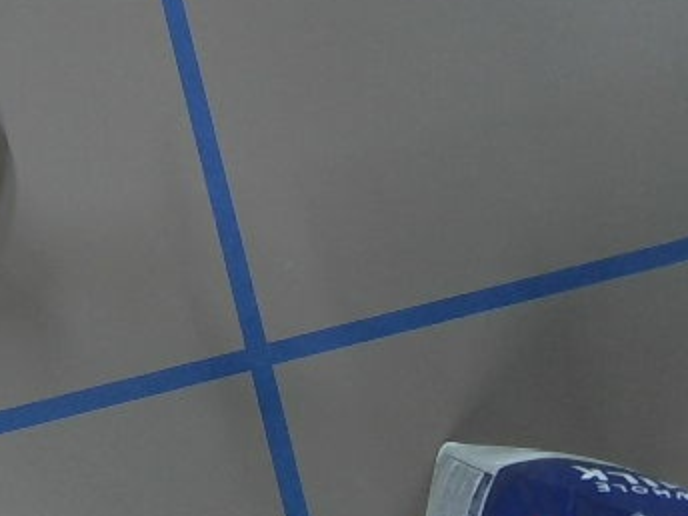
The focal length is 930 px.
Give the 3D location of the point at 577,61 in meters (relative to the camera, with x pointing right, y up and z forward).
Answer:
(0.112, 0.095, 0.452)

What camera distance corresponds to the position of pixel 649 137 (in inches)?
17.66

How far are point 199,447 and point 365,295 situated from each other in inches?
3.97

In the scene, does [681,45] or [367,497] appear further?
[681,45]

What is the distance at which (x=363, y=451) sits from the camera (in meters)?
0.421

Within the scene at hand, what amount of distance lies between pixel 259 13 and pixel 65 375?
0.194 metres

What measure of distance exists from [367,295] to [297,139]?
0.264 ft

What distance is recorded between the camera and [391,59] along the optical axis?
0.446 meters

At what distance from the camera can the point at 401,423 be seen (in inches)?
16.66

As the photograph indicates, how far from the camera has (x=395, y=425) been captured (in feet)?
1.388

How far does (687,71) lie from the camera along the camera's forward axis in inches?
17.89

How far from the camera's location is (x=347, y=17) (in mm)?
448

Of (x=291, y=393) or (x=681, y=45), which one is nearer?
(x=291, y=393)

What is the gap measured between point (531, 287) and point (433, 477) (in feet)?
0.316

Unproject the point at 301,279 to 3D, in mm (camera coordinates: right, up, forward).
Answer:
(-20, -10, 429)

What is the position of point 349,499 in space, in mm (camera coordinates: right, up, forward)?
(2, -106, 417)

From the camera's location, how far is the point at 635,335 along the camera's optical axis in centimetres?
43.5

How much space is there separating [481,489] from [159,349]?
0.165 m

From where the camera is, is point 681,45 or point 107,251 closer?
point 107,251

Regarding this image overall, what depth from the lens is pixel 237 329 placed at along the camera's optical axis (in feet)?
1.392
